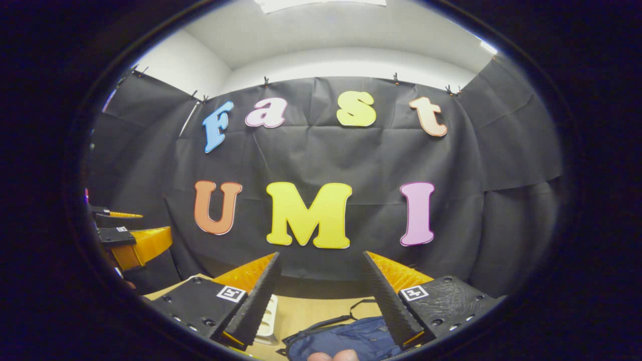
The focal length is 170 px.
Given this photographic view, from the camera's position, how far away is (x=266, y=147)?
71.6cm

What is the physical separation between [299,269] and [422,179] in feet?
2.276

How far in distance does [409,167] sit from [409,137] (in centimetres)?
17.1

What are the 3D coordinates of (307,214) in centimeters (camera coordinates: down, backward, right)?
(8.2, -66.3, -4.0)

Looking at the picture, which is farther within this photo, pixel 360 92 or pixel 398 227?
pixel 360 92

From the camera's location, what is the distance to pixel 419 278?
0.083 meters

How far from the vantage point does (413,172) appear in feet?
2.060

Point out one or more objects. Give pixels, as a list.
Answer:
- schoolbag (346, 340)
- bookshelf (268, 321)

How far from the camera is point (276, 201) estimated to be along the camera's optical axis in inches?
26.87

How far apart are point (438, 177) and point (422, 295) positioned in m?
0.751

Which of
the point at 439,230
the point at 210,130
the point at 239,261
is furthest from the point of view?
the point at 210,130

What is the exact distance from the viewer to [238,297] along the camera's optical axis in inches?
2.44

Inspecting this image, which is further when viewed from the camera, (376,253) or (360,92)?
(360,92)

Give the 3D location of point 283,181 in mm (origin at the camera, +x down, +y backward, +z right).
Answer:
(-73, -688, -144)

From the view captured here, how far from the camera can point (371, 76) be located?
2.400ft

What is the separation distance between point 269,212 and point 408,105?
931 mm

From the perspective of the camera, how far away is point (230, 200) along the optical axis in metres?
0.706

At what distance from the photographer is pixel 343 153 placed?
67.7 cm
